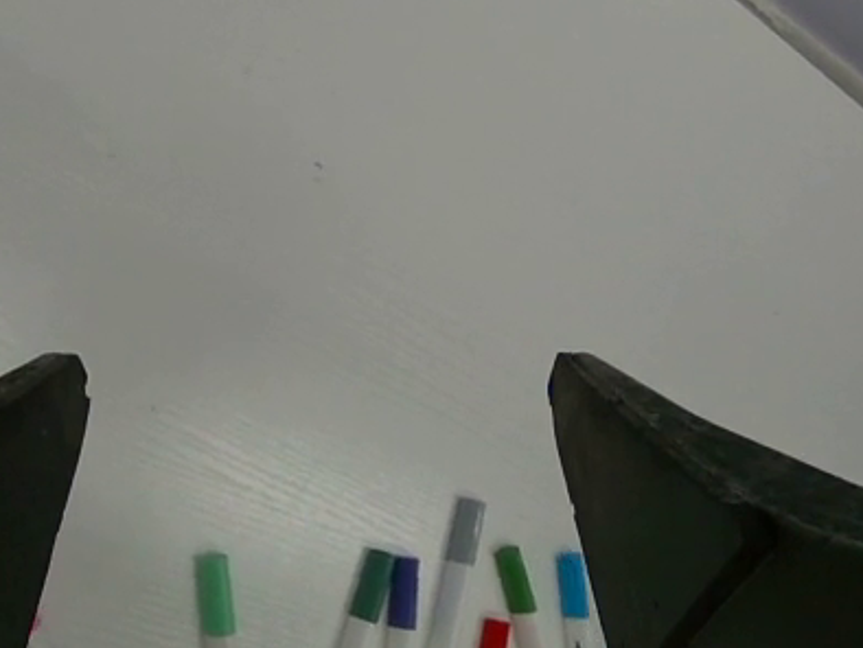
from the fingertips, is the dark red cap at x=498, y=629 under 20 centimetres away No
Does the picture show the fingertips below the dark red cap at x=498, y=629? No
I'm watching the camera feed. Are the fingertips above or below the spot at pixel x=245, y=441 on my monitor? Above
